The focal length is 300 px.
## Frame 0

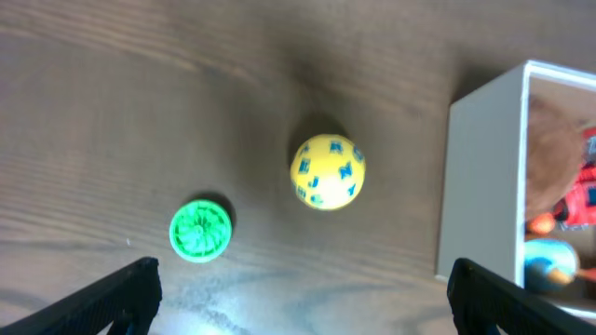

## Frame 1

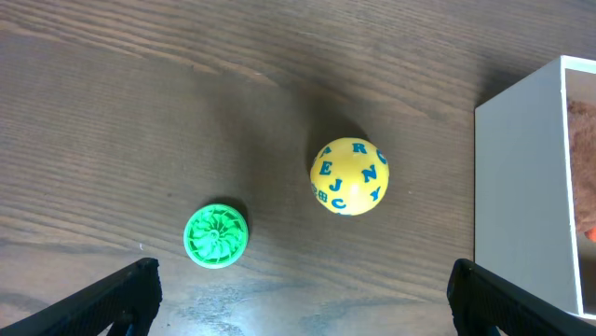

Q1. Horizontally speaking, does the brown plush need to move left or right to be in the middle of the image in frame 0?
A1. left

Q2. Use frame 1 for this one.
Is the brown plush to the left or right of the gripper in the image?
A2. right

